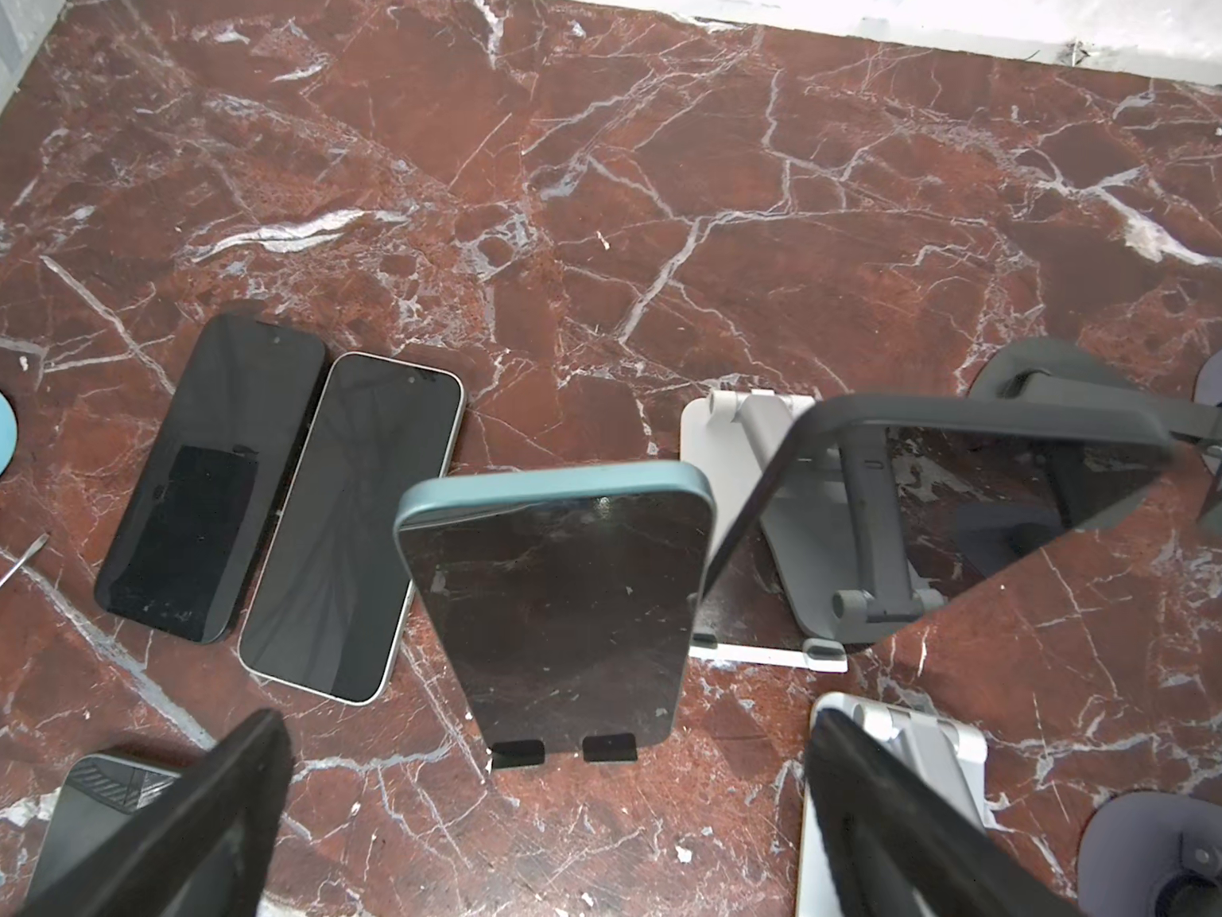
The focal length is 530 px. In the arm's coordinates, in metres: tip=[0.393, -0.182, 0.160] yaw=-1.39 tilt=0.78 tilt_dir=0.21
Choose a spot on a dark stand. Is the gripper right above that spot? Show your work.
Dark stand: pixel (519, 752)
Spot straight below the gripper: (552, 689)
Offset right in the image ≈ -0.013 m
Offset up in the image ≈ -0.026 m
Image right, in the arm's axes = (cos(yaw), sin(yaw)) = (cos(-1.39), sin(-1.39)) = (0.180, -0.984)
Image up, in the arm's axes = (-sin(yaw), cos(yaw)) = (0.984, 0.180)
Move = offset right × image right + offset up × image up = -0.013 × (0.180, -0.984) + (-0.026) × (0.984, 0.180) = (-0.028, 0.008) m
New position = tip + move = (0.393, -0.182) + (-0.028, 0.008) = (0.365, -0.174) m
Distance to move = √((-0.028)² + 0.008²) = 0.029 m
Lined up (within 0.02 m)? 0.029 ≥ 0.02, so no
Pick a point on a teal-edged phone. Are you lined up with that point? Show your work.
Teal-edged phone: pixel (555, 615)
Spot straight below the gripper: (552, 689)
Offset right in the image ≈ 0.002 m
Offset up in the image ≈ 0.020 m
Image right, in the arm's axes = (cos(yaw), sin(yaw)) = (cos(-1.39), sin(-1.39)) = (0.180, -0.984)
Image up, in the arm's axes = (-sin(yaw), cos(yaw)) = (0.984, 0.180)
Move = offset right × image right + offset up × image up = 0.002 × (0.180, -0.984) + 0.020 × (0.984, 0.180) = (0.020, 0.002) m
New position = tip + move = (0.393, -0.182) + (0.020, 0.002) = (0.413, -0.180) m
Distance to move = √(0.020² + 0.002²) = 0.02010 m
Lined up (within 0.02 m)? 0.02010 ≥ 0.02, so no
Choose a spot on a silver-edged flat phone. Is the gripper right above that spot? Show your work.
Silver-edged flat phone: pixel (356, 524)
Spot straight below the gripper: (552, 689)
Offset right in the image ≈ -0.092 m
Offset up in the image ≈ 0.059 m
Image right, in the arm's axes = (cos(yaw), sin(yaw)) = (cos(-1.39), sin(-1.39)) = (0.180, -0.984)
Image up, in the arm's axes = (-sin(yaw), cos(yaw)) = (0.984, 0.180)
Move = offset right × image right + offset up × image up = -0.092 × (0.180, -0.984) + 0.059 × (0.984, 0.180) = (0.041, 0.101) m
New position = tip + move = (0.393, -0.182) + (0.041, 0.101) = (0.434, -0.081) m
Distance to move = √(0.041² + 0.101²) = 0.109 m
Lined up (within 0.02 m)? 0.109 ≥ 0.02, so no
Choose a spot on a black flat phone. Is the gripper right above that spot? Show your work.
Black flat phone: pixel (217, 474)
Spot straight below the gripper: (552, 689)
Offset right in the image ≈ -0.164 m
Offset up in the image ≈ 0.083 m
Image right, in the arm's axes = (cos(yaw), sin(yaw)) = (cos(-1.39), sin(-1.39)) = (0.180, -0.984)
Image up, in the arm's axes = (-sin(yaw), cos(yaw)) = (0.984, 0.180)
Move = offset right × image right + offset up × image up = -0.164 × (0.180, -0.984) + 0.083 × (0.984, 0.180) = (0.052, 0.176) m
New position = tip + move = (0.393, -0.182) + (0.052, 0.176) = (0.445, -0.006) m
Distance to move = √(0.052² + 0.176²) = 0.184 m
Lined up (within 0.02 m)? 0.184 ≥ 0.02, so no
